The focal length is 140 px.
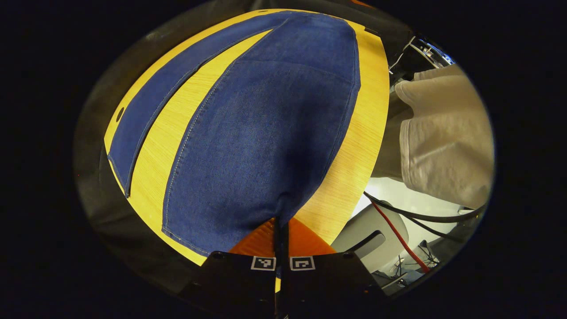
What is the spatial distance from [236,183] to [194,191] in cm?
5.7

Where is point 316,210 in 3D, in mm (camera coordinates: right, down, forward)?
(34, 56, 134)

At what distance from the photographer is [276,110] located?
14.2 cm

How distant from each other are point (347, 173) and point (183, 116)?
0.740 ft

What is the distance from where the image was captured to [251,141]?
13.9 centimetres

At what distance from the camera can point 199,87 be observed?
0.519 ft

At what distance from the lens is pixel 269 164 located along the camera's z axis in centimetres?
13.7

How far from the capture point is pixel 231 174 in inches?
5.38

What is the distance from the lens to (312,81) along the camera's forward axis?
144mm

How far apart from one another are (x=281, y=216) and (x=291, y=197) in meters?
0.024

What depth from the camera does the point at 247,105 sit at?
0.471ft

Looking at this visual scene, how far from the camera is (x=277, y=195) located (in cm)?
13.4

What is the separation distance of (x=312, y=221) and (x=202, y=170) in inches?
5.26

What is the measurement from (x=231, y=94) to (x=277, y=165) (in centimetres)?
11.5

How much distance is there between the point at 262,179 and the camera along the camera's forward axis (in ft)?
0.442

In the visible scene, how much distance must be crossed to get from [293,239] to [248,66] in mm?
233

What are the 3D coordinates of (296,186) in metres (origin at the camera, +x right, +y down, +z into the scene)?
(0.013, 0.026, 0.134)

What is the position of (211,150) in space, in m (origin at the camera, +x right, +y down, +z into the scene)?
(-0.078, -0.015, 0.141)
